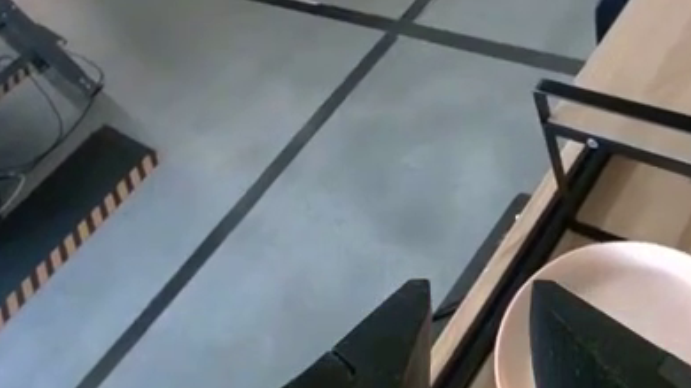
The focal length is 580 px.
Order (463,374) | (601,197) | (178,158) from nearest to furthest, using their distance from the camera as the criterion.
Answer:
(463,374) → (601,197) → (178,158)

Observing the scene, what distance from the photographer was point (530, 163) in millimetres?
1628

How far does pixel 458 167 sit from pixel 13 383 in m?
1.566

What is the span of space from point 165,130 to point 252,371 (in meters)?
1.278

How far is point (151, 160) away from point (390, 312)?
2.450 metres

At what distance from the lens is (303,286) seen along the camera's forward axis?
170.8 centimetres

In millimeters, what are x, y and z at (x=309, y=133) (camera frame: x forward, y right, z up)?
(2127, -122, 217)

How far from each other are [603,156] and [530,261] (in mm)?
124

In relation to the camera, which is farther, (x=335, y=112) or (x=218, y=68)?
(x=218, y=68)

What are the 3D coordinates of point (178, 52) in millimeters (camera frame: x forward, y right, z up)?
(2894, -780, 674)

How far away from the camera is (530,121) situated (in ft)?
5.658

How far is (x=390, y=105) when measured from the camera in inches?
80.47

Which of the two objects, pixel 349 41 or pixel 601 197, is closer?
pixel 601 197

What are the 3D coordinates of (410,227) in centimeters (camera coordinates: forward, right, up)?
(167.3, 19.3, -9.9)

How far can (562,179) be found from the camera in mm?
423

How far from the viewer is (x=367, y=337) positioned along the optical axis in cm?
7.9

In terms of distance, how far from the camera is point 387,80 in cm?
213.5

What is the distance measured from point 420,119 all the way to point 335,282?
0.638 meters

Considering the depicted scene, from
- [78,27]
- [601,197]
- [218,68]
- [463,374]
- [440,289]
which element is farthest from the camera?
[78,27]

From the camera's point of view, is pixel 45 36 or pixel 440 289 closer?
pixel 440 289

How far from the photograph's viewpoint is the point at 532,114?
1.741 meters

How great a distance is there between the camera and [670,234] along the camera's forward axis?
43.2cm

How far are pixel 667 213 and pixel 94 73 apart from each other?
121.94 inches
